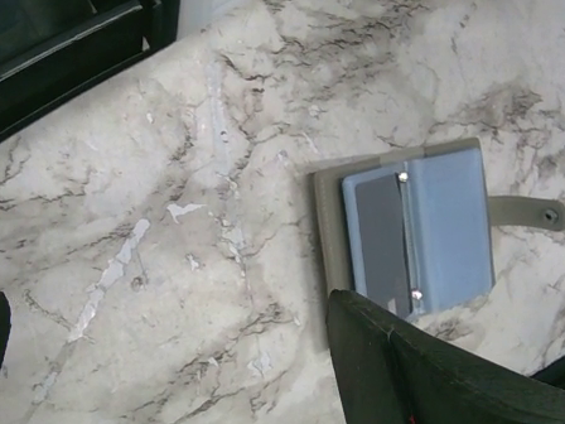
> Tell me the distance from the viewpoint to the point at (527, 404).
7.6 centimetres
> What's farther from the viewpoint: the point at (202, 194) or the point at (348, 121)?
The point at (348, 121)
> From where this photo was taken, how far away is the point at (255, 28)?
28.1 centimetres
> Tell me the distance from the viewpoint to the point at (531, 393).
8.3 centimetres
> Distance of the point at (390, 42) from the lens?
34.4 centimetres
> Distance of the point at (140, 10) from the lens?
19.4 centimetres
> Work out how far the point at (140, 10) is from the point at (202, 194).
9.3 centimetres
